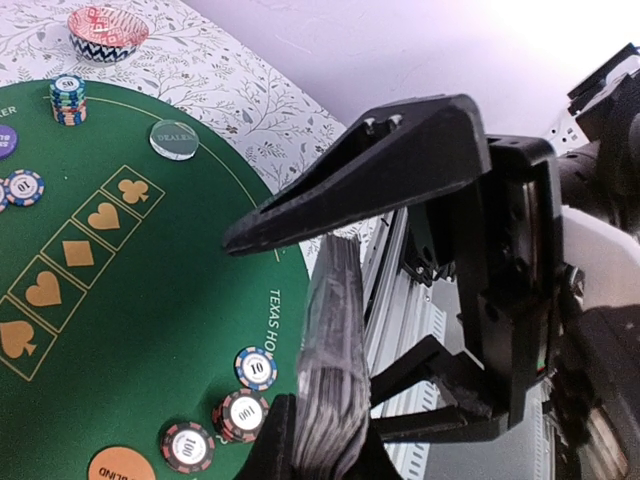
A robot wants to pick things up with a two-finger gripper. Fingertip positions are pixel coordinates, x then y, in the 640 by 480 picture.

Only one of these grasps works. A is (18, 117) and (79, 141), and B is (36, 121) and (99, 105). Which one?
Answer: B

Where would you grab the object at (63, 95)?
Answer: [[39, 105], [93, 109]]

